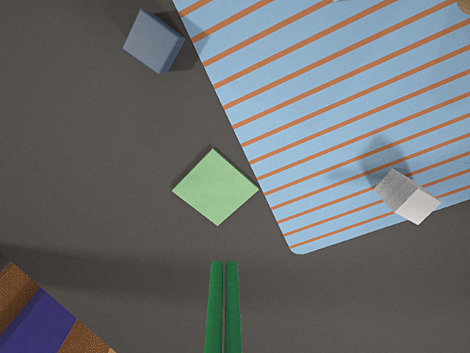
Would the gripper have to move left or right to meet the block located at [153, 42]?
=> left
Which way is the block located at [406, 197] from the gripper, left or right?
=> right
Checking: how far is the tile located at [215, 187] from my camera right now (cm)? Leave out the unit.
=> 22.2
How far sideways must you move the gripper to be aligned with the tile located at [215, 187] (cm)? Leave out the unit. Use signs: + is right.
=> -0.9
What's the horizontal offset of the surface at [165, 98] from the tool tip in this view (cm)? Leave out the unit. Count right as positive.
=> -4.4
